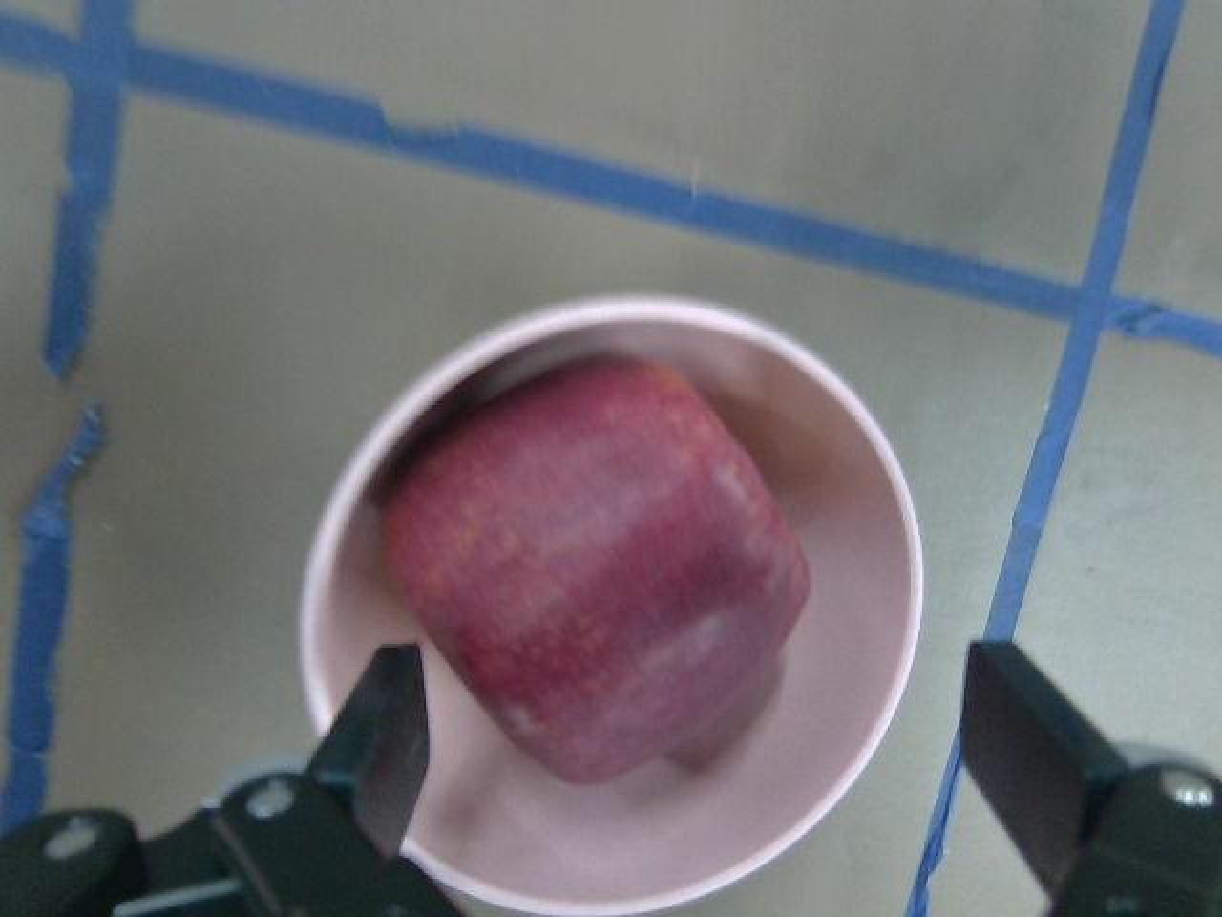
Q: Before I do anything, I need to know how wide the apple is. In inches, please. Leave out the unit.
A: 2.5
